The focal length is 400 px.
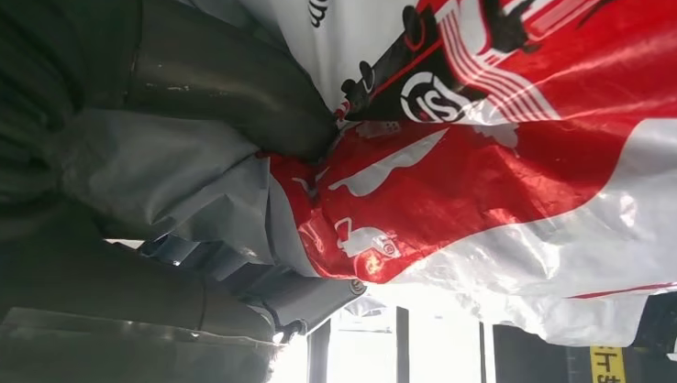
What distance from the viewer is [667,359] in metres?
0.28

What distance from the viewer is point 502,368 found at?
298mm

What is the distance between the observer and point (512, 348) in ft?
0.99

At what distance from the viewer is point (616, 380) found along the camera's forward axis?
283 mm

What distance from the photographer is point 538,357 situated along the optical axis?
29.6 centimetres

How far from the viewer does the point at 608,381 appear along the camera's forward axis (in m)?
0.28

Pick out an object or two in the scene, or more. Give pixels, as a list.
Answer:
- package (532, 139)
